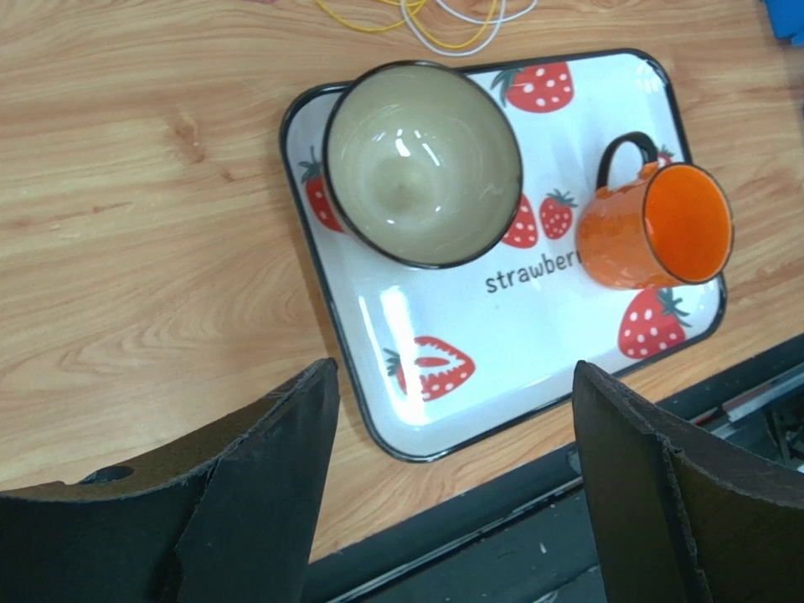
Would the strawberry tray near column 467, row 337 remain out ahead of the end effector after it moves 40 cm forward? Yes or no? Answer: no
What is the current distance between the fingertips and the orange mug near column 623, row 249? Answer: 28.6 cm, roughly.
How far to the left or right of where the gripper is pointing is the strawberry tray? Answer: Roughly 0.6 cm right.
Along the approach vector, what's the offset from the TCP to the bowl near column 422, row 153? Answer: Still 24.8 cm.
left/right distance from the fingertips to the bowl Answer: My estimate is 2.7 cm left.
